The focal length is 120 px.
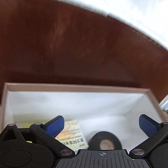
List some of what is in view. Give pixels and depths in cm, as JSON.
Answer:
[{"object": "roll", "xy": [105, 142], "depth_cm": 24.4}, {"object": "box", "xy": [72, 87], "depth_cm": 19.4}]

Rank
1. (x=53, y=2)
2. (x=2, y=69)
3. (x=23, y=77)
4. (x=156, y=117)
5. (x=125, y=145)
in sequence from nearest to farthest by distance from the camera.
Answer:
(x=53, y=2)
(x=2, y=69)
(x=23, y=77)
(x=156, y=117)
(x=125, y=145)

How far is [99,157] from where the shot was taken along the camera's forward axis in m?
0.054

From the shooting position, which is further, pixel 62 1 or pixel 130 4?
pixel 130 4

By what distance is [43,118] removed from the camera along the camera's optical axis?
228 millimetres

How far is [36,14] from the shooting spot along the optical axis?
0.115 meters

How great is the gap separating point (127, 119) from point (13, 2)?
371 mm

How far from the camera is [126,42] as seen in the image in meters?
0.176

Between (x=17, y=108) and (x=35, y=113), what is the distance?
39mm

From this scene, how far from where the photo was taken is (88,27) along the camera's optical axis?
144 millimetres

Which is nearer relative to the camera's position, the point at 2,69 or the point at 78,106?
the point at 2,69

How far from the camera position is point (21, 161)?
0.156 feet

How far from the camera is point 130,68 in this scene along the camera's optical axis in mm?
219

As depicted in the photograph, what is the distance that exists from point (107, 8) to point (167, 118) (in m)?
0.257

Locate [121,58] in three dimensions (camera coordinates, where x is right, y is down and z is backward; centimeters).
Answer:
(6.1, -4.4, -19.6)

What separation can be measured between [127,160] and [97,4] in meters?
0.187

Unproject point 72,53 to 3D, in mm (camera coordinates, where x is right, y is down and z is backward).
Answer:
(-16, -42, -166)

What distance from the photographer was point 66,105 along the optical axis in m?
0.222
